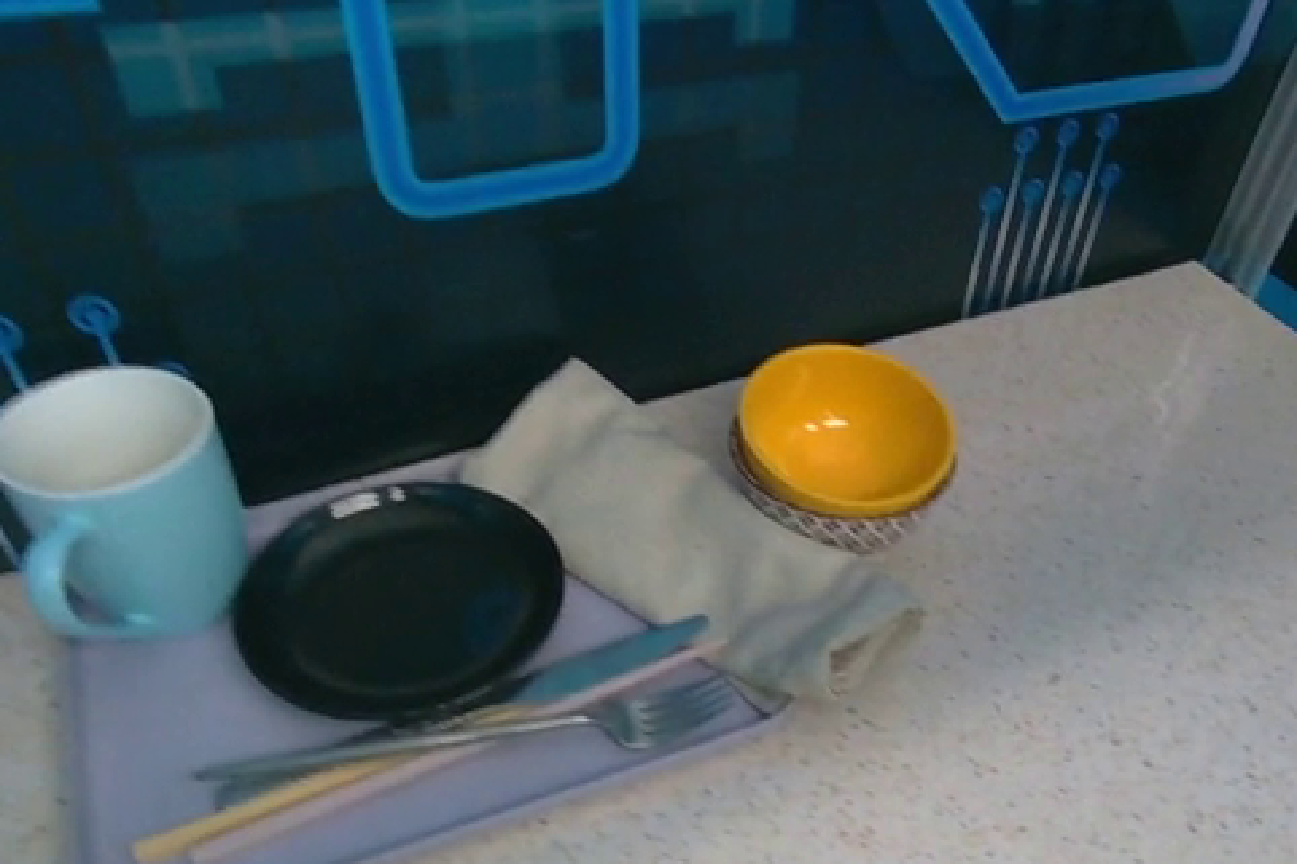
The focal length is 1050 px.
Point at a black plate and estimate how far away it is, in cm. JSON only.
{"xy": [396, 601], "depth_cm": 50.2}
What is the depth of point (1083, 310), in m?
0.783
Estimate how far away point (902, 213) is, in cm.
67.0
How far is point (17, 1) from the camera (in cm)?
37.5
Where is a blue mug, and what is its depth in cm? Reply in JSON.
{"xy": [108, 501], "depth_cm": 41.1}
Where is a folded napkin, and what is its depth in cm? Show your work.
Pixel: (676, 531)
Endpoints: (640, 614), (730, 483)
Size in pixels = sqrt((730 - 640)^2 + (614 - 483)^2) = 159 px
Actual size: about 8.2 cm
Distance from the camera = focal length * actual size / size in pixels = 1050 * 8.2 / 159 = 54.2 cm
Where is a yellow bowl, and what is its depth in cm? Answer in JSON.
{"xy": [840, 426], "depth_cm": 57.6}
